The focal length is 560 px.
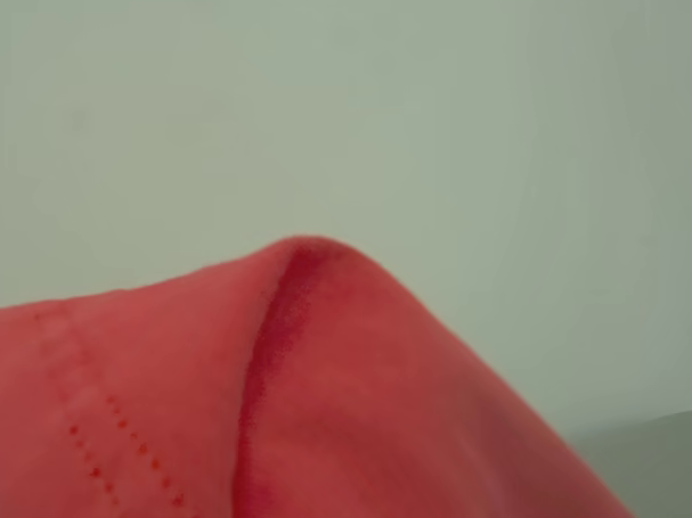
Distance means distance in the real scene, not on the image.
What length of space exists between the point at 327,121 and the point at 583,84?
11.33 inches

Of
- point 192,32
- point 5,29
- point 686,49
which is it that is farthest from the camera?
point 686,49

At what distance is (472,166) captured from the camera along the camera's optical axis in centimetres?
63.2

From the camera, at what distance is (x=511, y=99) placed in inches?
24.88

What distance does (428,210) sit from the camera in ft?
2.027

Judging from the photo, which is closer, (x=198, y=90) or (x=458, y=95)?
(x=198, y=90)

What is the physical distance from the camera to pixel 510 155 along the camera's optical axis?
0.650 metres

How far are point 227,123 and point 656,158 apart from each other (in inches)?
19.88

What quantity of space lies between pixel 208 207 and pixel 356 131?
0.163m

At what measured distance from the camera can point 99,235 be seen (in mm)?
440

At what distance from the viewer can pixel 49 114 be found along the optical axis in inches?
15.91

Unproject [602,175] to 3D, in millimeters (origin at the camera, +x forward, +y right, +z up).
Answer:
(709, 276, 89)

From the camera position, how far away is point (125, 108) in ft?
1.439

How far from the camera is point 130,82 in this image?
0.436 m

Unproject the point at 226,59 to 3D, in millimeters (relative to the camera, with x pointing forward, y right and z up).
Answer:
(480, -101, 169)

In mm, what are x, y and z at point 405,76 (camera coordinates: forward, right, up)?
(573, 52, 171)

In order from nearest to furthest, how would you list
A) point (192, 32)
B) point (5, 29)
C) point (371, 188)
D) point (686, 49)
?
point (5, 29) < point (192, 32) < point (371, 188) < point (686, 49)

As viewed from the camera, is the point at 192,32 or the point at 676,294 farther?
the point at 676,294

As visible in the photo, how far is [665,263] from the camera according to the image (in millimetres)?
784

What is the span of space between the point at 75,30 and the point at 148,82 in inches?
2.67

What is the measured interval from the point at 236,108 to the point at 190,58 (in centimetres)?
5.9

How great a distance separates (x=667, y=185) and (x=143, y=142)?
0.609m
